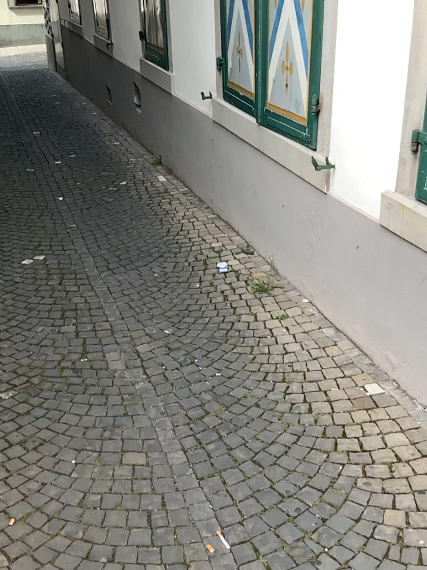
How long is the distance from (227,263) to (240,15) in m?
1.48

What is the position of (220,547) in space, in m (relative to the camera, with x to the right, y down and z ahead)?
(0.02, 0.86, 2.27)

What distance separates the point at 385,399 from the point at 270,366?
0.57m

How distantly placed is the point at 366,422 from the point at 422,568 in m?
0.76

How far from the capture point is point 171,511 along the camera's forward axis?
2.43 metres

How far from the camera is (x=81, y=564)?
7.13 ft

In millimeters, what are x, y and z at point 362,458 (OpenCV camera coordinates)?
(558, 650, 2637)

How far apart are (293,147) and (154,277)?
1.18 metres

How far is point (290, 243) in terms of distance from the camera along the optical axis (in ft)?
13.2

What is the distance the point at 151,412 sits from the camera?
3.01m

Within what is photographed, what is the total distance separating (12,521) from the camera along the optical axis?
232cm

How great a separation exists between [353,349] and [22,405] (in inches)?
61.1

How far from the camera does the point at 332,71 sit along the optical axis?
3255 mm

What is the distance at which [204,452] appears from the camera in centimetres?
275

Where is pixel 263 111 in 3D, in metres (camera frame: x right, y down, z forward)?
(0.29, -1.00, 4.10)

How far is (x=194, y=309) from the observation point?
391 cm

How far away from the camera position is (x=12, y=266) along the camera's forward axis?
14.7 ft

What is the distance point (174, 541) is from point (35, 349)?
151 centimetres
